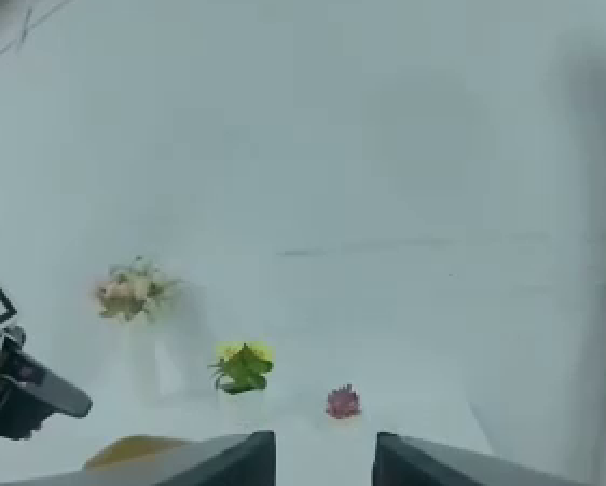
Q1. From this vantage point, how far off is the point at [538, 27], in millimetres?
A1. 550

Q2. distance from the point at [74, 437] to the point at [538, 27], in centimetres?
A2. 167.3

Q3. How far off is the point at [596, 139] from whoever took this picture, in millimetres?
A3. 505

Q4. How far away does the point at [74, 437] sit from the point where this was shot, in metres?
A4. 0.821

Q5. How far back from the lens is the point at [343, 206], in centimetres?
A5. 64.1

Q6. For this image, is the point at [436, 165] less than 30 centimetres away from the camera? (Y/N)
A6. N

